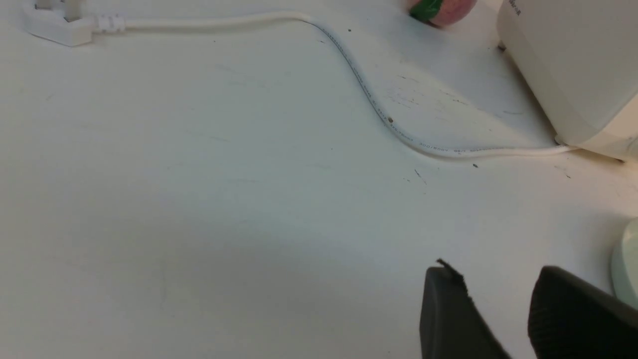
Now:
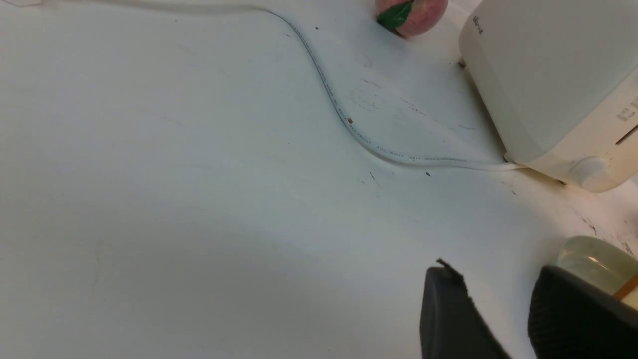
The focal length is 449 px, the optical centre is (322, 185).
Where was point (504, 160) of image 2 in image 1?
[555, 143]
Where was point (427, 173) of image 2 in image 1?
[475, 165]
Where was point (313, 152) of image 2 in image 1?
[356, 155]
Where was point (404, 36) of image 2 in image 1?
[439, 26]
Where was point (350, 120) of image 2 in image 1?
[390, 119]
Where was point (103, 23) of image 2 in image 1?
[148, 53]
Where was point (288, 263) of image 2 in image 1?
[341, 267]
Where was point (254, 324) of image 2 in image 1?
[314, 330]
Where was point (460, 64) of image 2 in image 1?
[500, 47]
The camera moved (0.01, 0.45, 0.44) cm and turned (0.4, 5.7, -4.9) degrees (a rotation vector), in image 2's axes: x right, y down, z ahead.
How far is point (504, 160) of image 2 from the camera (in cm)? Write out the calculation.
Same point in image 1: (555, 143)
Lens distortion: small
Corrected for the turn = (555, 143) rotated by (-0.4, -5.7, 4.9) degrees = (503, 165)
Parallax in y = 165 - 160 = 5 px, too small to triangulate
Estimated depth ≈ 43.2 cm
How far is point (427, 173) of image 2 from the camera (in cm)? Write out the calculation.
Same point in image 1: (475, 165)
Lens distortion: small
Corrected for the turn = (475, 165) rotated by (-0.4, -5.7, 4.9) degrees = (428, 180)
Parallax in y = 180 - 173 = 7 px, too small to triangulate
Estimated depth ≈ 35.4 cm
